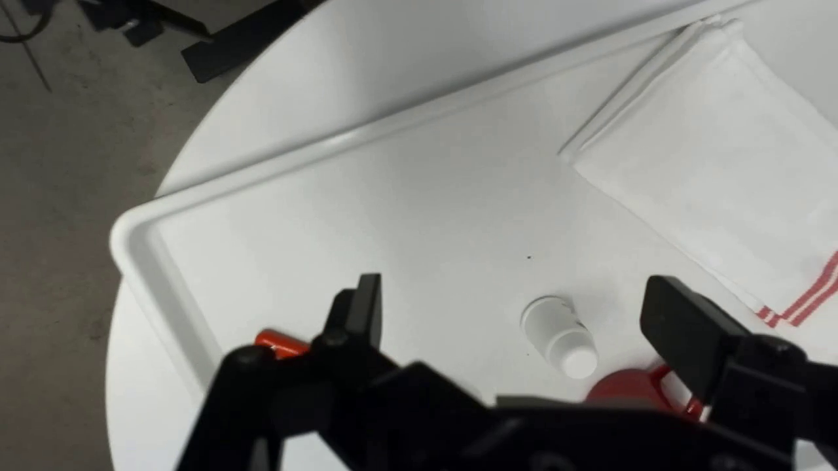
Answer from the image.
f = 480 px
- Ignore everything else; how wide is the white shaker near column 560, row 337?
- 3.9 cm.
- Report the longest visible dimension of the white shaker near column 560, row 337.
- 7.8 cm.
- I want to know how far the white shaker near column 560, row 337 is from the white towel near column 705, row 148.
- 19.2 cm.
